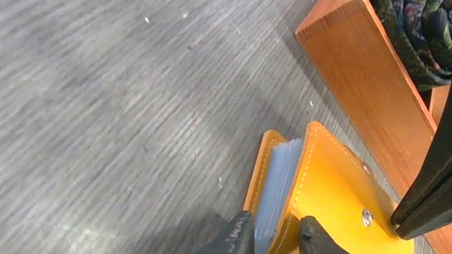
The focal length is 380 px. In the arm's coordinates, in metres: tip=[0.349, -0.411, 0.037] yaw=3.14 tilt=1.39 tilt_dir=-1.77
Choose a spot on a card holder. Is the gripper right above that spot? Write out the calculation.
Card holder: at (338, 195)
Spot straight below the gripper: (274, 220)
Gap right in the picture ~ 0.032 m
Gap up in the picture ~ 0.017 m
Picture right, in the arm's axes = (cos(yaw), sin(yaw)) = (cos(3.14), sin(3.14)) = (-1.000, 0.002)
Picture up, in the arm's axes = (-sin(yaw), cos(yaw)) = (-0.002, -1.000)
Move = gap right * picture right + gap up * picture up = 0.032 * (-1.000, 0.002) + 0.017 * (-0.002, -1.000) = (-0.032, -0.017) m
Goal = tip + move = (0.349, -0.411) + (-0.032, -0.017) = (0.317, -0.428) m
Length of the move = sqrt((-0.032)**2 + (-0.017)**2) = 0.036 m
Lined up (within 0.02 m)? 0.036 >= 0.02, so no
